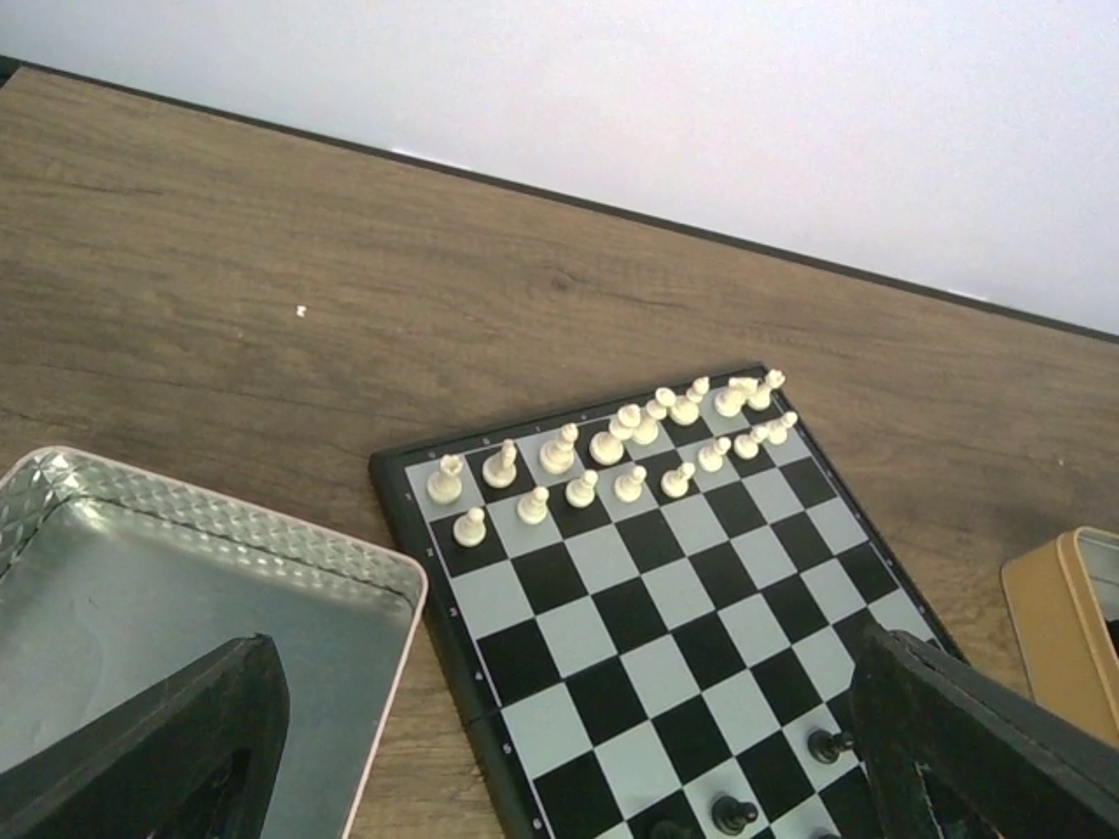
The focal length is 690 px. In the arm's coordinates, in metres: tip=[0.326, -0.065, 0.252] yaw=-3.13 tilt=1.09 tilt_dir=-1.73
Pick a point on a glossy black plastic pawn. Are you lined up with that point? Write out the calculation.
Glossy black plastic pawn: at (731, 813)
Spot straight below the gripper: (401, 838)
Error right in the image ≈ 0.141 m
Error up in the image ≈ 0.010 m
Image right, in the arm's axes = (cos(yaw), sin(yaw)) = (cos(-3.13), sin(-3.13)) = (-1.000, -0.012)
Image up, in the arm's axes = (-sin(yaw), cos(yaw)) = (0.012, -1.000)
Move = error right × image right + error up × image up = 0.141 × (-1.000, -0.012) + 0.010 × (0.012, -1.000) = (-0.141, -0.012) m
Target = tip + move = (0.326, -0.065) + (-0.141, -0.012) = (0.185, -0.077) m
Length of the move = √((-0.141)² + (-0.012)²) = 0.142 m
Lined up (within 0.02 m)? 0.142 ≥ 0.02, so no
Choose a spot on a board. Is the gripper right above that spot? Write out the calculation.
Board: at (647, 654)
Spot straight below the gripper: (401, 838)
Error right in the image ≈ 0.109 m
Error up in the image ≈ 0.080 m
Image right, in the arm's axes = (cos(yaw), sin(yaw)) = (cos(-3.13), sin(-3.13)) = (-1.000, -0.012)
Image up, in the arm's axes = (-sin(yaw), cos(yaw)) = (0.012, -1.000)
Move = error right × image right + error up × image up = 0.109 × (-1.000, -0.012) + 0.080 × (0.012, -1.000) = (-0.108, -0.081) m
Target = tip + move = (0.326, -0.065) + (-0.108, -0.081) = (0.218, -0.146) m
Length of the move = √((-0.108)² + (-0.081)²) = 0.135 m
Lined up (within 0.02 m)? 0.135 ≥ 0.02, so no
